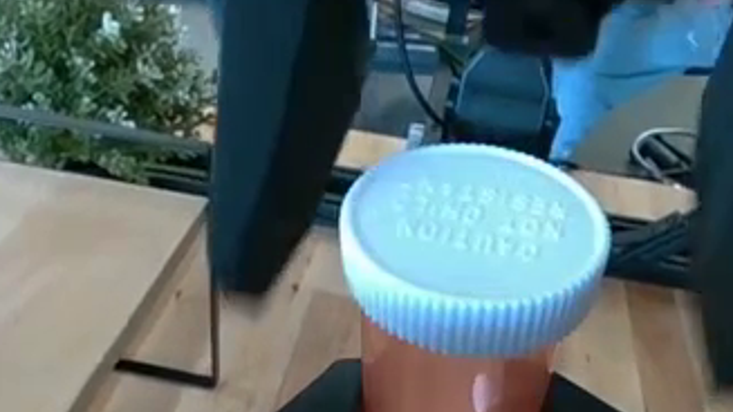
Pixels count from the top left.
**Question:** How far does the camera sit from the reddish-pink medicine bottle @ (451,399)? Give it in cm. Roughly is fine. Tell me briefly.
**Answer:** From the lens, the reddish-pink medicine bottle @ (451,399) is about 8 centimeters away.

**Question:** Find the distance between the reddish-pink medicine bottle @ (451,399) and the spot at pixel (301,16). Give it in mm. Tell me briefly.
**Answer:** Straight-line distance, the reddish-pink medicine bottle @ (451,399) to the spot at pixel (301,16): 48 millimeters.

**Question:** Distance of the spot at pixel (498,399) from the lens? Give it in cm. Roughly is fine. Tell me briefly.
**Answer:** The camera is separated from the spot at pixel (498,399) by 8 centimeters.

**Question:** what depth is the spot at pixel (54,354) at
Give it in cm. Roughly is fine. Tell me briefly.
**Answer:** The spot at pixel (54,354) has a depth from the camera of 30 centimeters.

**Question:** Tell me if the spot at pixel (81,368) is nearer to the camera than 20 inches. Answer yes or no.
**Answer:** yes

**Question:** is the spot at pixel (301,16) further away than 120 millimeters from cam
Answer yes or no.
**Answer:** no

